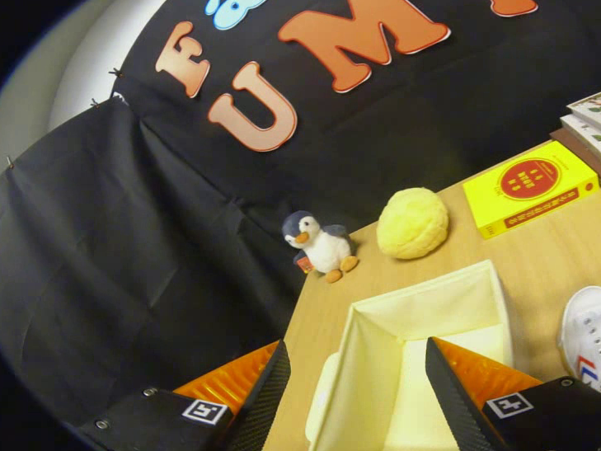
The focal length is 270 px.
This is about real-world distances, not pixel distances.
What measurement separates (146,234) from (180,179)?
30.9cm

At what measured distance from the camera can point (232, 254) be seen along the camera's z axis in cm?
112.7

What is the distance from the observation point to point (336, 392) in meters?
0.249

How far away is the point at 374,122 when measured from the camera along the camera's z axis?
691 millimetres

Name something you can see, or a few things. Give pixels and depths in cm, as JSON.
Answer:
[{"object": "open storage box", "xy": [410, 363], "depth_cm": 34.5}, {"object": "table", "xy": [558, 247], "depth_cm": 28.2}]

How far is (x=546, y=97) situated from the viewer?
0.401m

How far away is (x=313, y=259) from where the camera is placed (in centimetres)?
72.6

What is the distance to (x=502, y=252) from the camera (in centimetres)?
37.7

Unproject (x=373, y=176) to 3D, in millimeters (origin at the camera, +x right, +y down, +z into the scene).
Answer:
(224, -181, 818)

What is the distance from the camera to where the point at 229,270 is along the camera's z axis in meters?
1.122

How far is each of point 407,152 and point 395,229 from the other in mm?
348

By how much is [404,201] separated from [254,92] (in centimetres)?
60.9

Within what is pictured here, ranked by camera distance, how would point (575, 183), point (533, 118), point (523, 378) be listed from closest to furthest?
point (523, 378)
point (575, 183)
point (533, 118)

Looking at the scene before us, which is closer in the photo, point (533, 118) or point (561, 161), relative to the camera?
point (561, 161)

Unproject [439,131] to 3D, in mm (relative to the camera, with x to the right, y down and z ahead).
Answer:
(367, -303, 627)

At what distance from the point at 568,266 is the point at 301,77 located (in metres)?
0.802

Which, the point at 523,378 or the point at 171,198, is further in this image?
the point at 171,198

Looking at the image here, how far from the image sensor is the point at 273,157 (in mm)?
919
